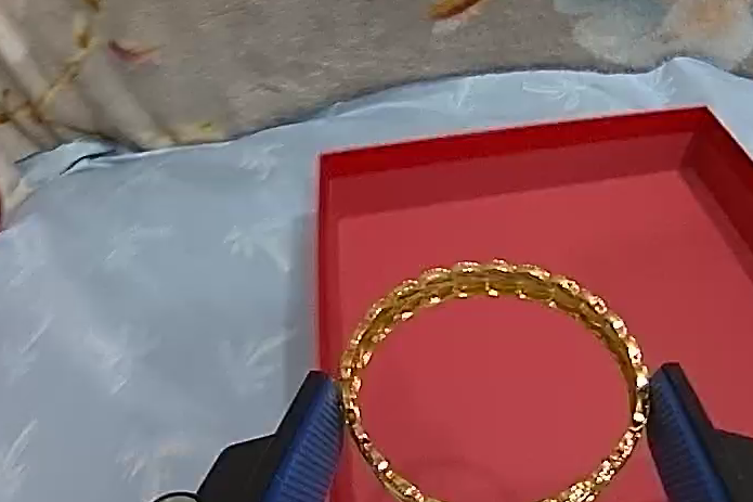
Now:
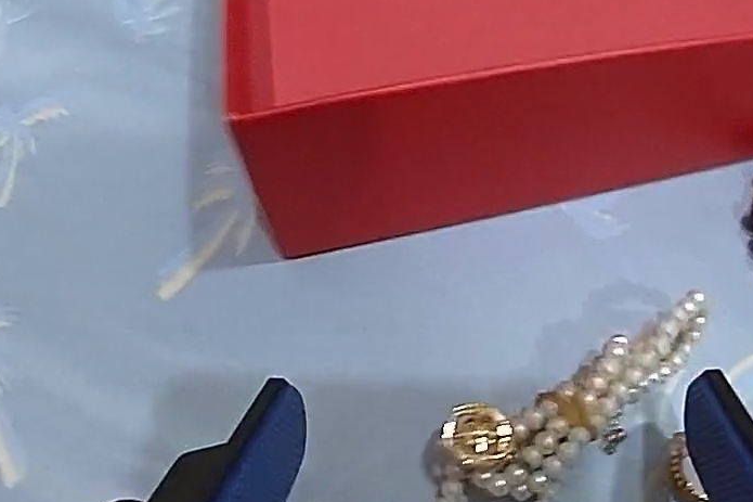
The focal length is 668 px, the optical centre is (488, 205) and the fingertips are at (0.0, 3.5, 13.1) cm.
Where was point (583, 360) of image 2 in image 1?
out of view
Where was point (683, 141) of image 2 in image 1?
out of view
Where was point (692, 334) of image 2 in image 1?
out of view
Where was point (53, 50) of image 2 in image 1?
[174, 384]
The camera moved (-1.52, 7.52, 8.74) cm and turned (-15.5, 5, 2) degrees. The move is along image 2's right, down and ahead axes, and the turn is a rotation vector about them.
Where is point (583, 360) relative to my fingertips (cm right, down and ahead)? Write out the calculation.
Same point in image 1: out of view, so can't triangulate
Estimated depth ≈ 14.1 cm
Right of the camera = (x - centre x) * depth / focal length = (583 - 488) * 14.1 / 668 = 2.0 cm
Down from the camera = (y - centre y) * depth / focal length = (360 - 205) * 14.1 / 668 = 3.3 cm
From the fingertips = (right, down, depth) - fingertips = (2.0, 3.3, 14.1) - (0.0, 3.5, 13.1) = (2.0, -0.2, 1.0) cm
Between the fingers? maybe
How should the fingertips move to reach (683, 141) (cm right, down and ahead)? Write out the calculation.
Same point in image 1: out of view, so can't triangulate
Estimated depth ≈ 16.4 cm
Right of the camera = (x - centre x) * depth / focal length = (683 - 488) * 16.4 / 668 = 4.8 cm
Down from the camera = (y - centre y) * depth / focal length = (141 - 205) * 16.4 / 668 = -1.6 cm
From the fingertips = (right, down, depth) - fingertips = (4.8, -1.6, 16.4) - (0.0, 3.5, 13.1) = (4.8, -5.1, 3.3) cm
Between the fingers? no
